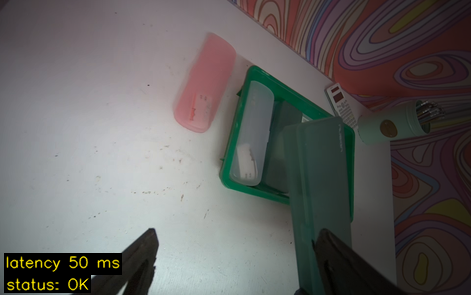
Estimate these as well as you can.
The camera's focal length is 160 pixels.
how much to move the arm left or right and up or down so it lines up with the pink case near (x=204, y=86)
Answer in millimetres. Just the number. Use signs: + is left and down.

(+65, -35)

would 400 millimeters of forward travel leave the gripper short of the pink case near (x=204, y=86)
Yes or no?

no

